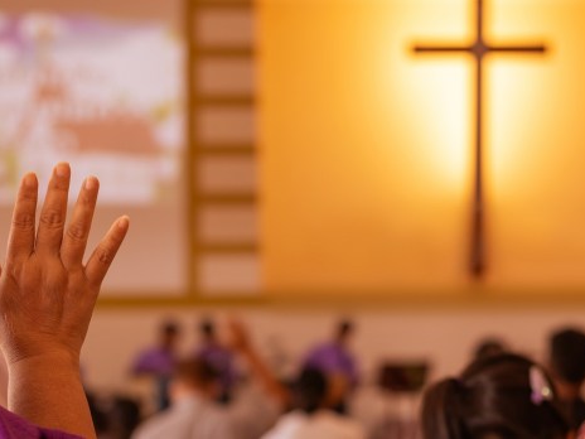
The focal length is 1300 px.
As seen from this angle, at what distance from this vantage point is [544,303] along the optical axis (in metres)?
12.0

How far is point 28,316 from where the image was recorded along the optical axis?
137 centimetres

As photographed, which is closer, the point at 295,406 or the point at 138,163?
the point at 295,406

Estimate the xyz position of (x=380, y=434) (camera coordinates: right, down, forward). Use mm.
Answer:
(681, 1671, 10131)

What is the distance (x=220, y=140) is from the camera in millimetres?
11959

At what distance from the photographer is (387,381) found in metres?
9.04

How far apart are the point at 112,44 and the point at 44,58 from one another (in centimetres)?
61

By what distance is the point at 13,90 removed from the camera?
11418 millimetres

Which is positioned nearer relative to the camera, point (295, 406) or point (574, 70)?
point (295, 406)

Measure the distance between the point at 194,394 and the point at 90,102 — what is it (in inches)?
225

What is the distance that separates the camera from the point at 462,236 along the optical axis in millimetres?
12148

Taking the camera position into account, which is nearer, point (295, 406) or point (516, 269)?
point (295, 406)

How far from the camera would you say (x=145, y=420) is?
10340 millimetres

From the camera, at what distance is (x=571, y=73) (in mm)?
12253

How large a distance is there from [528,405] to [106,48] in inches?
385

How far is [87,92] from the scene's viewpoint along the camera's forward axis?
11383mm

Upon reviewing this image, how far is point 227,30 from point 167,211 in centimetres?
177

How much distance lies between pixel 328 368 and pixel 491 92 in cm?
343

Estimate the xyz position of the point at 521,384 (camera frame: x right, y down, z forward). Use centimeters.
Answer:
(37, 26, 209)

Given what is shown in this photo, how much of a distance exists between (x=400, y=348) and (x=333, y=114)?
2250 millimetres

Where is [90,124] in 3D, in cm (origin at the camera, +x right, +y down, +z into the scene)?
(-176, -83, 1131)
